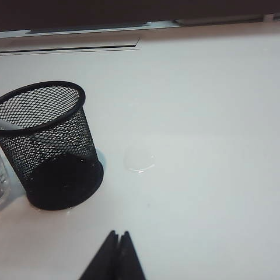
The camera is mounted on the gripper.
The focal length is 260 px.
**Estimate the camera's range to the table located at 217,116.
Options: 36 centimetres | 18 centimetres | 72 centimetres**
36 centimetres

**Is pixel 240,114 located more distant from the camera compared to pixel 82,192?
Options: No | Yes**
Yes

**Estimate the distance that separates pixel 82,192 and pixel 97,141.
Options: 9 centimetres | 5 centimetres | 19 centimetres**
9 centimetres

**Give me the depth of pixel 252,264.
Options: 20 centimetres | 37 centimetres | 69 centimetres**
20 centimetres

